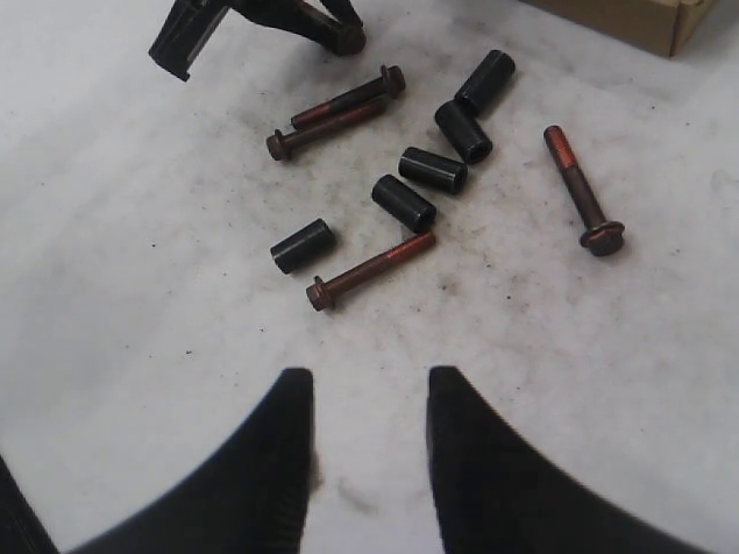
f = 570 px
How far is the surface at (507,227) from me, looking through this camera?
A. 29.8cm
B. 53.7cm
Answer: A. 29.8cm
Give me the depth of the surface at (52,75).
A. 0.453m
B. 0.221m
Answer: A. 0.453m
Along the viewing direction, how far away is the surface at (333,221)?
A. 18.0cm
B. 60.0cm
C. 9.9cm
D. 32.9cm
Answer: D. 32.9cm
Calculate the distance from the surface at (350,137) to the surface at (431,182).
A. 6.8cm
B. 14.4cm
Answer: A. 6.8cm
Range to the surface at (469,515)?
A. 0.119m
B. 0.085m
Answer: B. 0.085m
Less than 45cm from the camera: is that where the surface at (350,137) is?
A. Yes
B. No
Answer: A. Yes
